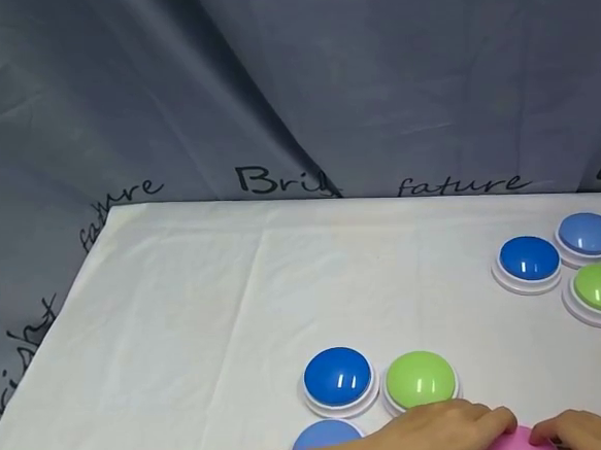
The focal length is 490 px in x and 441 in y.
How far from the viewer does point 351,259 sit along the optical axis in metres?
0.656

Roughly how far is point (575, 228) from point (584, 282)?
9.4 cm

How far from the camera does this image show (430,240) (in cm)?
64.8

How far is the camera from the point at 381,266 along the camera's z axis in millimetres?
638

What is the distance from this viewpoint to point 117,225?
786 mm

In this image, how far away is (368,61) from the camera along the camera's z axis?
0.538 meters

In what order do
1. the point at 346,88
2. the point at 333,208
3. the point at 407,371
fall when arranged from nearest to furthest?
the point at 407,371 → the point at 346,88 → the point at 333,208

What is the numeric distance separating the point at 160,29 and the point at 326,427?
18.88 inches

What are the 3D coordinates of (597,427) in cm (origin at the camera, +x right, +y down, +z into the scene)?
(24.5, 18.7, 36.0)

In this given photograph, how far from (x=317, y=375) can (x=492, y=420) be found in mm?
206

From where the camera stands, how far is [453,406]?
396 millimetres

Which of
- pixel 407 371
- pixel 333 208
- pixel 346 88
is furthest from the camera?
pixel 333 208

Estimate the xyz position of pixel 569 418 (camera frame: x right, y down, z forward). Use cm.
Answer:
(23.1, 18.6, 38.0)

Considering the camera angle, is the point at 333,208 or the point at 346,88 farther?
the point at 333,208

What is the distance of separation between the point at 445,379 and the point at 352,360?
10.3 cm

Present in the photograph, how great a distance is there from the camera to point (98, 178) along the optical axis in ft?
2.555

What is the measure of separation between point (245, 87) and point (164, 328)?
0.338 m

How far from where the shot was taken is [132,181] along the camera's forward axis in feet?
2.595

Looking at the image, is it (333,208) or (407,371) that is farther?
(333,208)

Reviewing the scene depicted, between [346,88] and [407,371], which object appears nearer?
[407,371]

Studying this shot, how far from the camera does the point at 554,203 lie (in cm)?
66.1

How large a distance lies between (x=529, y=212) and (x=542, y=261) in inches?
4.73

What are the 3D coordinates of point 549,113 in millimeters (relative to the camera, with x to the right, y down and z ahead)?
(310, -156, 582)
